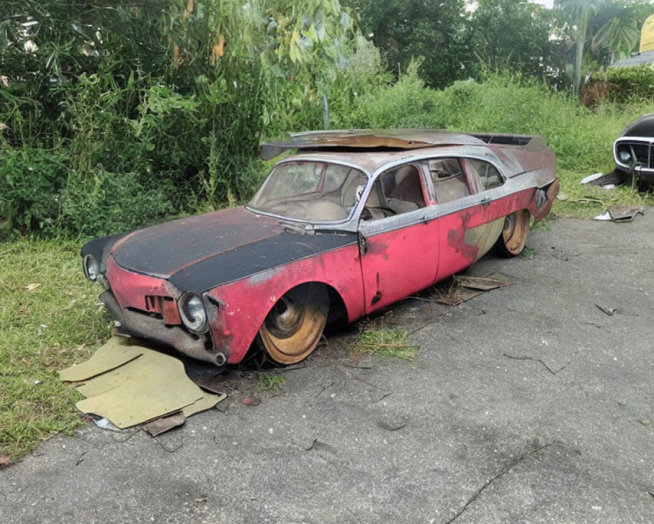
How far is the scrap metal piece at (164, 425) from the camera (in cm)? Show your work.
Endpoints: (146, 432), (184, 415)
True size ≈ 24.3 cm
Size in the image = √((184 − 146)² + (432 − 415)²) = 42 px
Focal length ≈ 600 px
Depth = focal length × true size / size in the image = 600 × 24.3 / 42 = 347.1 cm
